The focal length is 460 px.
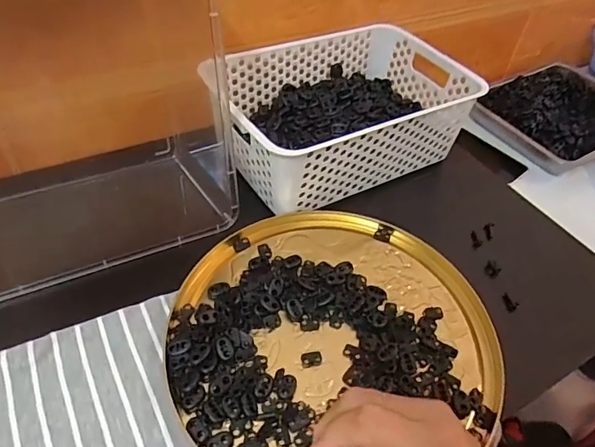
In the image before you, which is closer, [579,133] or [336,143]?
[336,143]

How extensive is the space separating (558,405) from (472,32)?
3.073 feet

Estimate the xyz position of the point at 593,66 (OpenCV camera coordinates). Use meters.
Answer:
(0.649, -0.344, 1.014)

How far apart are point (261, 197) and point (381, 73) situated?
0.975 ft

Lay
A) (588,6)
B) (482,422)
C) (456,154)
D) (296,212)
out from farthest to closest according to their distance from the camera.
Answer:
1. (588,6)
2. (456,154)
3. (296,212)
4. (482,422)

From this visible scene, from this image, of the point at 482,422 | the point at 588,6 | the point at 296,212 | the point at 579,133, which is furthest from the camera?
the point at 588,6

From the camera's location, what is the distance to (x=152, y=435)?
14.24 inches

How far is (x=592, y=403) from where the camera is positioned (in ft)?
3.739

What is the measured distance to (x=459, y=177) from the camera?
2.033ft

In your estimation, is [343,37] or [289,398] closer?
[289,398]

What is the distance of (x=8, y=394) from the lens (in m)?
0.377

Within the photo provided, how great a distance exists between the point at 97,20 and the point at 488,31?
0.797 meters

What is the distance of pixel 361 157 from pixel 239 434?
310 millimetres

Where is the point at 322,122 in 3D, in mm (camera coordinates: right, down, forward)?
(32, -131, 599)

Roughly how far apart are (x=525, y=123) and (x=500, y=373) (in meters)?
0.573

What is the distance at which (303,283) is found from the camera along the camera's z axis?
0.458 meters

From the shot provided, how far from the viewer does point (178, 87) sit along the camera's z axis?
0.568 meters

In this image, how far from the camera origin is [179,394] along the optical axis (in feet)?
1.253

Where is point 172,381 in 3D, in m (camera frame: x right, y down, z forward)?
(-0.105, 0.133, 0.388)

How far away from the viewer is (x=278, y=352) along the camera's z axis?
16.40 inches

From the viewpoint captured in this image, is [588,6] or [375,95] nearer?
[375,95]

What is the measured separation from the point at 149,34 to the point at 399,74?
351 millimetres

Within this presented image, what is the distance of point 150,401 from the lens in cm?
38.0
